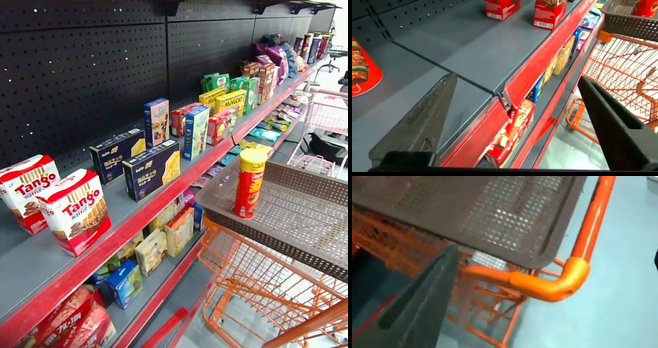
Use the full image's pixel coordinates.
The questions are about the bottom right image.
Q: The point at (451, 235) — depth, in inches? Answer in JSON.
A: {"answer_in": 15.4}
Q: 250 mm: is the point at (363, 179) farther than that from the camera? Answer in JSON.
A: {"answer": true}
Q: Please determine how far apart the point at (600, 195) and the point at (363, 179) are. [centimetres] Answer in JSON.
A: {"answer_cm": 43.0}
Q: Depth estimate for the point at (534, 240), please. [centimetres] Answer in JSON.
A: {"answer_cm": 44.6}
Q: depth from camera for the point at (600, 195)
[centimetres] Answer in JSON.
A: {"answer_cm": 33.8}
